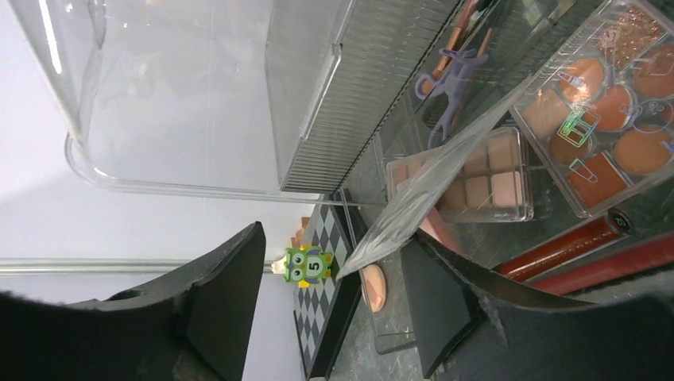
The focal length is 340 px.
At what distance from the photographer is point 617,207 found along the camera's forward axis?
0.143 m

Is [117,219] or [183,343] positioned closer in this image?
[183,343]

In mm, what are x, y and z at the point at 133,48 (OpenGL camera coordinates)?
(-186, 133, -314)

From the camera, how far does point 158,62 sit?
317 mm

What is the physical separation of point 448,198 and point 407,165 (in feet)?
0.174

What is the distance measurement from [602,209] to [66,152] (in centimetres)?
33.8

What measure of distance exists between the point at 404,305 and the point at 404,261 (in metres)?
0.275

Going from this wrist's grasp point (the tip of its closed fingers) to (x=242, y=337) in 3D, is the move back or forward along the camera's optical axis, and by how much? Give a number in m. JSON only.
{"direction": "back", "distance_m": 0.036}

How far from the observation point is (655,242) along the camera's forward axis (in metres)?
0.128

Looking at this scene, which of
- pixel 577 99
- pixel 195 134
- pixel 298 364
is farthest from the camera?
pixel 298 364

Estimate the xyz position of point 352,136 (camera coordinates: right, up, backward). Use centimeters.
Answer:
(1.2, 3.8, -23.7)

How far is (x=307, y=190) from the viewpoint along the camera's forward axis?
11.68 inches

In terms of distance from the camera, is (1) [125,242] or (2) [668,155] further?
(1) [125,242]

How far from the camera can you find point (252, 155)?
30.5cm

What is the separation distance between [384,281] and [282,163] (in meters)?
0.225

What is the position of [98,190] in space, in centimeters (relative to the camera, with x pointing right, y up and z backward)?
(-46.9, 0.2, -67.6)

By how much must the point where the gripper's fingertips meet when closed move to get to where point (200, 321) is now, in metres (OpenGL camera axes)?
(-0.029, -0.013, 0.071)

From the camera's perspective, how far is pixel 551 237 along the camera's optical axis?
0.548ft

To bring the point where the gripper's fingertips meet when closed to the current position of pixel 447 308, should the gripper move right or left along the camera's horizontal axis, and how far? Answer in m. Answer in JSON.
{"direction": "right", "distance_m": 0.030}

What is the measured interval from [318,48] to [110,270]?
0.907 m

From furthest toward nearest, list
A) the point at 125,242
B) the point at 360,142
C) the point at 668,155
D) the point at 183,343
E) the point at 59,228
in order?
the point at 125,242 > the point at 59,228 > the point at 360,142 > the point at 668,155 > the point at 183,343

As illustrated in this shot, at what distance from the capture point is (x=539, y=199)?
0.595 ft

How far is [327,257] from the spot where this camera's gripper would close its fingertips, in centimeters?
37.8

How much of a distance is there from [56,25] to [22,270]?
0.888m

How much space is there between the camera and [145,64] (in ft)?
1.019

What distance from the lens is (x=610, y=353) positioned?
0.041 metres
